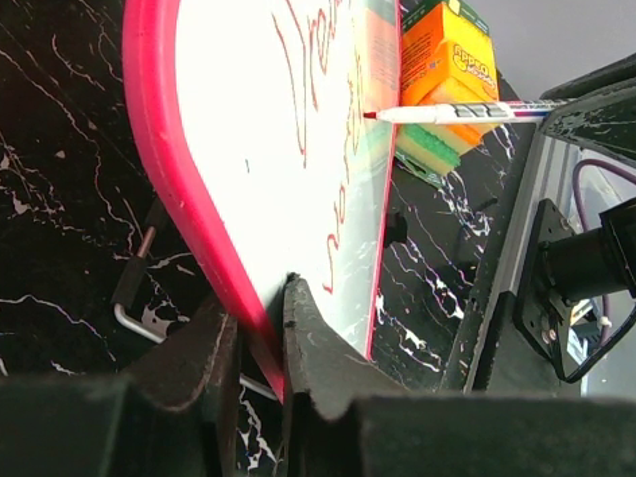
On which side of the marker at <515, 111>, left or right as the camera sees it, should a brace go so it doesn't tip when the gripper pulls it sideways? Answer: left
To slide the marker at <515, 111> to the horizontal centre of the photo, which way should it move, left or right? Answer: left
